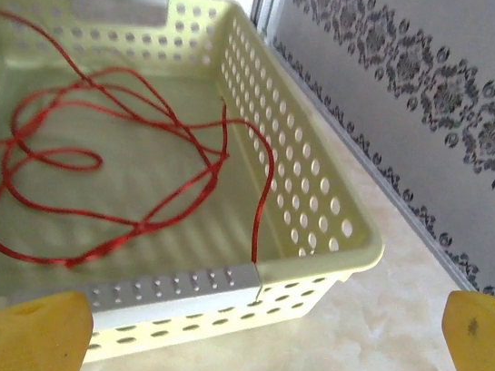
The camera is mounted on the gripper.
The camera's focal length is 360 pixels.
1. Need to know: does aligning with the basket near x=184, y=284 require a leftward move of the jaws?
yes
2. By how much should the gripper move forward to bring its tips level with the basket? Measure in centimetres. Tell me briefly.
2.5 cm along the approach axis.
